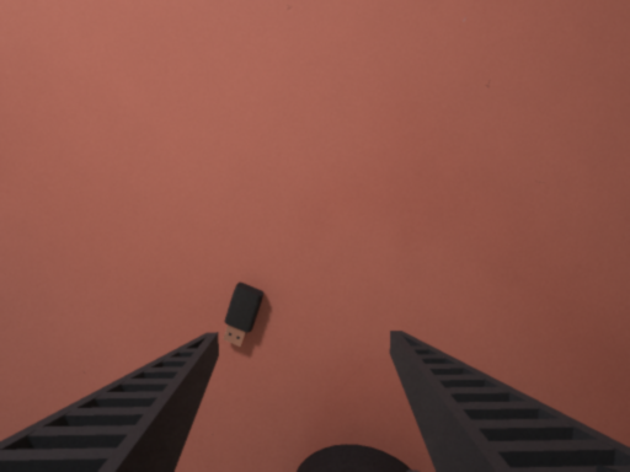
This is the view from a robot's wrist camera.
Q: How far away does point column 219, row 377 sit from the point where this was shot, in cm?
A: Approx. 26.3 centimeters.
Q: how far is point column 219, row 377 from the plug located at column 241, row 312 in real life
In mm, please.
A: Approx. 57 millimeters.
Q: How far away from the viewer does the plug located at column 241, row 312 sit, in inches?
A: Approx. 9.3 inches.
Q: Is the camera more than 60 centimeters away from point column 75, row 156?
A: No.
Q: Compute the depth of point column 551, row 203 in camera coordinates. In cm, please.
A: Approx. 19.5 centimeters.
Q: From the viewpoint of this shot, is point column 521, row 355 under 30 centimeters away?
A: Yes.
